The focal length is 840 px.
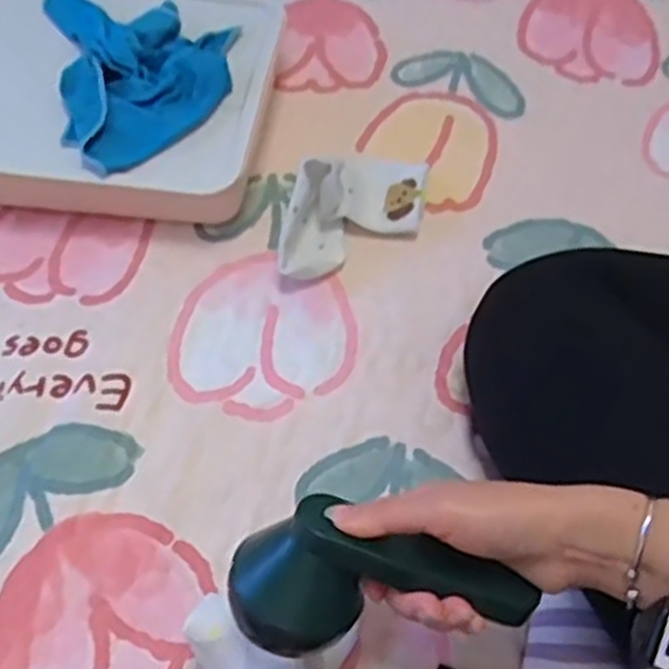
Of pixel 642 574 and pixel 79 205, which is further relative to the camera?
pixel 79 205

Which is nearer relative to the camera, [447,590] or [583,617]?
[447,590]

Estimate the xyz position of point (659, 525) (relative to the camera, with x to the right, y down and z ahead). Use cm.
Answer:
(16.1, 9.4, 40.3)

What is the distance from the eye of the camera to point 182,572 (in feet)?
1.86

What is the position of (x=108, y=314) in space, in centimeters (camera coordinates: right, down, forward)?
(-17.7, -1.6, 67.1)

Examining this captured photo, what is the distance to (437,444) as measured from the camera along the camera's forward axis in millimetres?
596

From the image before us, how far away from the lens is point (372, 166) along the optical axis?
712 mm

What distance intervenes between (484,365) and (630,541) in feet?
0.54

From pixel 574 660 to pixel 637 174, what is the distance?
1.395 feet

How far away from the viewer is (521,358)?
526 mm

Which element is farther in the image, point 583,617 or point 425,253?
point 425,253

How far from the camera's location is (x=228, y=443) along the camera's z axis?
61.1 centimetres

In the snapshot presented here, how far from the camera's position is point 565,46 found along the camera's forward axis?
806mm

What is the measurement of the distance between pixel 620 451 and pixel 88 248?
448mm

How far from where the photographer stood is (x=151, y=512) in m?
0.58

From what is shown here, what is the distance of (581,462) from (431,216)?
265 mm

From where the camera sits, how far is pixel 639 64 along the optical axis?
30.71 inches

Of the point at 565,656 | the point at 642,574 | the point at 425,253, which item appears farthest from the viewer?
the point at 425,253

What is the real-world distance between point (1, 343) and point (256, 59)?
308mm

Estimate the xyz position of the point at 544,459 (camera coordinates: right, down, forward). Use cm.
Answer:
(13.8, 8.2, 53.9)

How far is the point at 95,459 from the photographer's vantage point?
60.7 centimetres

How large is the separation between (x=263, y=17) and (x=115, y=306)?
11.39 inches

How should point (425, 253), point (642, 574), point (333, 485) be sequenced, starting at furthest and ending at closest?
point (425, 253) → point (333, 485) → point (642, 574)
